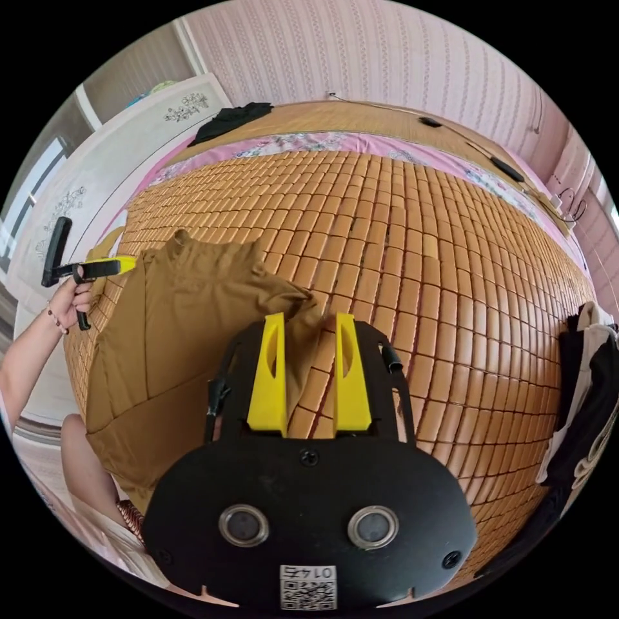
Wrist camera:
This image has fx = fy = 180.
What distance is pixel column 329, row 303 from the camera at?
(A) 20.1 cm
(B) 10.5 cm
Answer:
A
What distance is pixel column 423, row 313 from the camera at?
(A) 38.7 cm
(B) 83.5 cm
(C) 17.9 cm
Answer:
C
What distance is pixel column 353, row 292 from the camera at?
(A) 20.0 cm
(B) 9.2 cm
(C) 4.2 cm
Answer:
A
